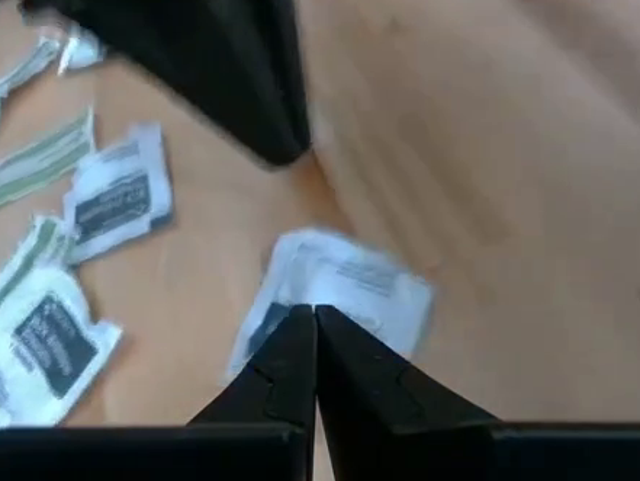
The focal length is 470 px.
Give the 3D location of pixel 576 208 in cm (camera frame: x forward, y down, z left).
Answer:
(13.9, -0.9, -7.2)

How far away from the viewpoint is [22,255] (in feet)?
0.606

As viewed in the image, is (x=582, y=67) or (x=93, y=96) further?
(x=93, y=96)

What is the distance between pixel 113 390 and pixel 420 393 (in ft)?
0.382

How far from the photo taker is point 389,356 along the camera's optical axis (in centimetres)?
7.9

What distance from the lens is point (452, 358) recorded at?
0.127m

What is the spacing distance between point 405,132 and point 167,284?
0.099m

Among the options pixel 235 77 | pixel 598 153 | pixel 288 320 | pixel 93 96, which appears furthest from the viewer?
pixel 93 96

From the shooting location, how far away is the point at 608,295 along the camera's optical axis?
12.5 centimetres

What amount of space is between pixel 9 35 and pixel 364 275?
1.004 ft

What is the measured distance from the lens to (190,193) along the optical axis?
0.180 meters

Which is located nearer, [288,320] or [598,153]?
[288,320]

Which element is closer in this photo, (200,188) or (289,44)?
(289,44)

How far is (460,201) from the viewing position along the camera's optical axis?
14.9 centimetres

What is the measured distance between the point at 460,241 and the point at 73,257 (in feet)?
0.465

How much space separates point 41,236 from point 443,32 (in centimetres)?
18.2

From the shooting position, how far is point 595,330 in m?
0.122

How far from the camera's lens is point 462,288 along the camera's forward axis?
0.135m

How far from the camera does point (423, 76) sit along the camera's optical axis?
179 millimetres

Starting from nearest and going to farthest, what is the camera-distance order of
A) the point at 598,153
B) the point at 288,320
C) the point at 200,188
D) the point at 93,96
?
the point at 288,320 → the point at 598,153 → the point at 200,188 → the point at 93,96

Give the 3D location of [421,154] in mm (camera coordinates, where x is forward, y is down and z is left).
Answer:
(161, -29, -34)

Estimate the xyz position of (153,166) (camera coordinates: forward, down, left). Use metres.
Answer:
(0.189, -0.031, 0.069)

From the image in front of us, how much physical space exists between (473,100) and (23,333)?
17.9cm
